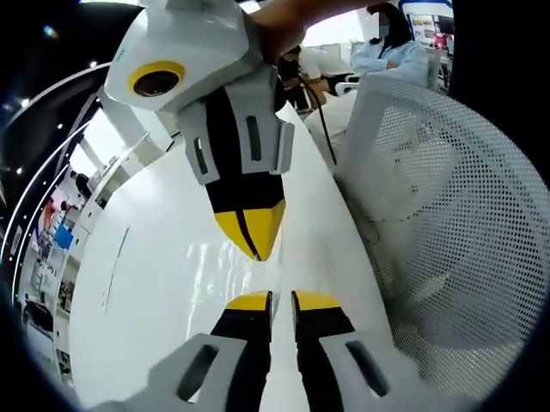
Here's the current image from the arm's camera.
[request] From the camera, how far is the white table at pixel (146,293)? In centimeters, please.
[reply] It's roughly 24.6 centimeters from the lens.
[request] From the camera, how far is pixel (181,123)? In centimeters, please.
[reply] It's roughly 11.3 centimeters from the lens.
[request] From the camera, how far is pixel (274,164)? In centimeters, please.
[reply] It's roughly 11.2 centimeters from the lens.
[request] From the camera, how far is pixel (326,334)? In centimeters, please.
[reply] It's roughly 6.4 centimeters from the lens.
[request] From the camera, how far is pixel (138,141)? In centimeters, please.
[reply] It's roughly 265.2 centimeters from the lens.
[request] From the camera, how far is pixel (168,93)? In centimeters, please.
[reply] It's roughly 7.4 centimeters from the lens.
